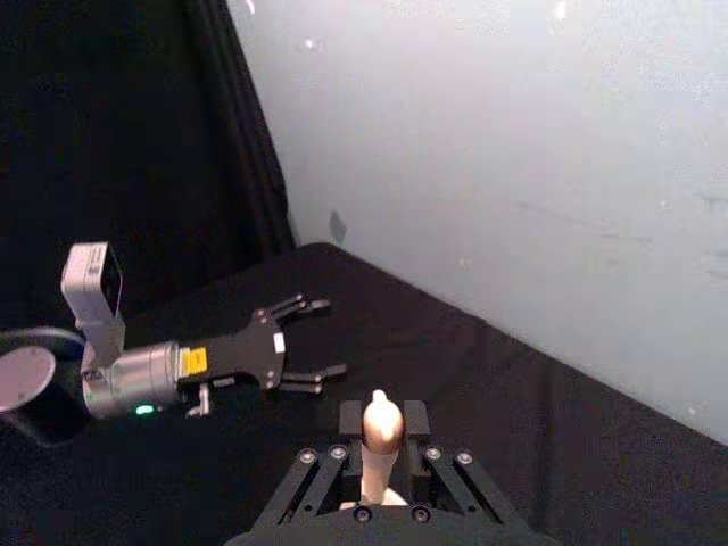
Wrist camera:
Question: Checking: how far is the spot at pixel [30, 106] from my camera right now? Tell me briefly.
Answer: It's roughly 28.7 in from the lens.

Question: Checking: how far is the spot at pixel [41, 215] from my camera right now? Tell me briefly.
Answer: It's roughly 31.0 in from the lens.

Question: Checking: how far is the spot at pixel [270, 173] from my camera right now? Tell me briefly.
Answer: It's roughly 38.1 in from the lens.

